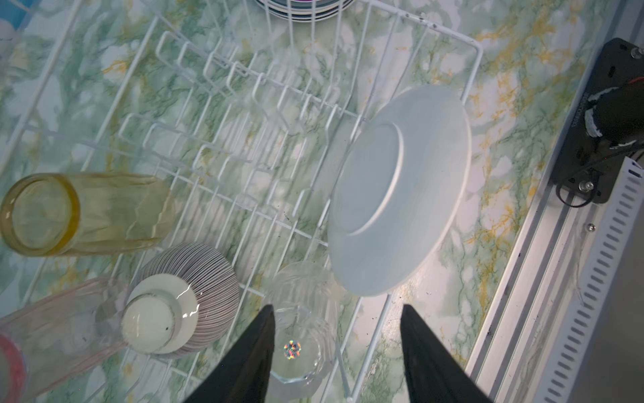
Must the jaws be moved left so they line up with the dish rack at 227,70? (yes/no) yes
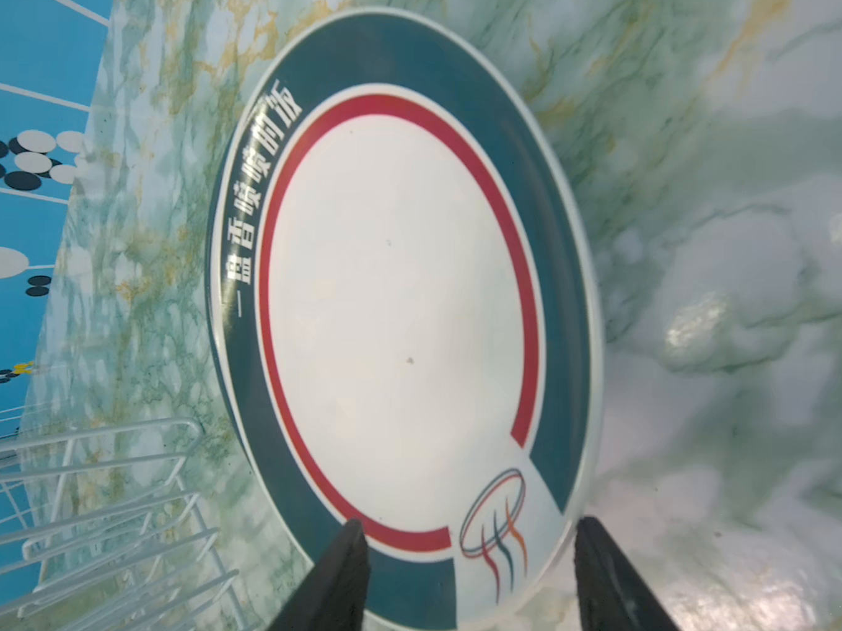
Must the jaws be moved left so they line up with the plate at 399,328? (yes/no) yes
